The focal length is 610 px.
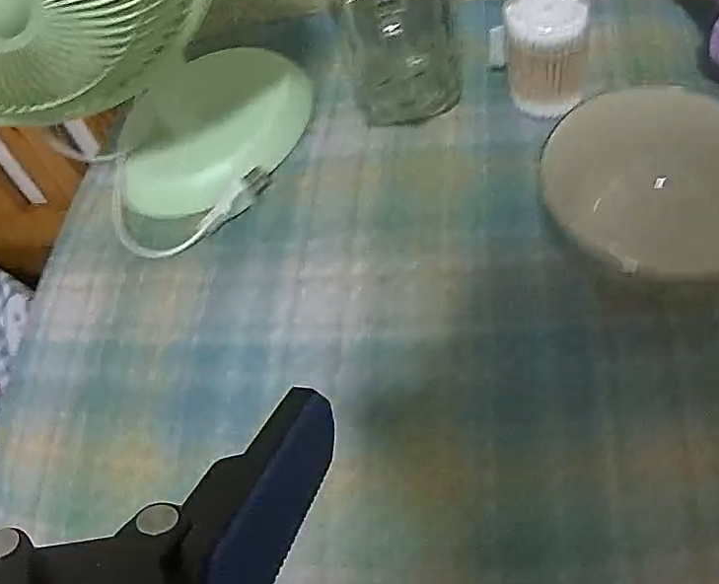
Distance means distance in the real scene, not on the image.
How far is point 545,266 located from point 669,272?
0.330ft

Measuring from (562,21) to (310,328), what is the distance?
24.0cm

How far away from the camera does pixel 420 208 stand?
0.37 metres

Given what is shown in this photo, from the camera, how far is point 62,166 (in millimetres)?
675

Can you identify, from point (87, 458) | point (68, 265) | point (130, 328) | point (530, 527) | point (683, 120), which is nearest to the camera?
point (530, 527)

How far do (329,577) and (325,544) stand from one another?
1.7cm

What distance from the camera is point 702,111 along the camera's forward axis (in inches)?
10.85

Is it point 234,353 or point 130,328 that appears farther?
point 130,328

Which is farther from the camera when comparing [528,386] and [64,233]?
[64,233]

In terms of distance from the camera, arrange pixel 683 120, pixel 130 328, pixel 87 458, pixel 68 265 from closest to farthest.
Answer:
pixel 683 120, pixel 87 458, pixel 130 328, pixel 68 265

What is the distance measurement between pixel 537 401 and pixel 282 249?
18.4 cm

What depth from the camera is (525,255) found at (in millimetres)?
335

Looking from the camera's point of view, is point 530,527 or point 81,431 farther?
point 81,431

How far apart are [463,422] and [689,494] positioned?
0.12 meters

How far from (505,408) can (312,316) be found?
123 mm

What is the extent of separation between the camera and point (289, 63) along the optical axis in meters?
0.46

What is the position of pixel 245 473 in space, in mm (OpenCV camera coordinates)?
(-19, 29, 94)

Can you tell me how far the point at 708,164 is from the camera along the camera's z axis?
0.920ft

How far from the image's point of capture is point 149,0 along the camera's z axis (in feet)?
0.86

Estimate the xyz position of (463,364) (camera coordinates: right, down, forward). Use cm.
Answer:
(5.3, 3.8, 31.1)

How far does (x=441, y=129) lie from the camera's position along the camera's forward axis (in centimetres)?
40.4

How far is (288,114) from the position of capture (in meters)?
0.43

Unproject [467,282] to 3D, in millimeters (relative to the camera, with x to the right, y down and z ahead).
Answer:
(60, -5, 336)
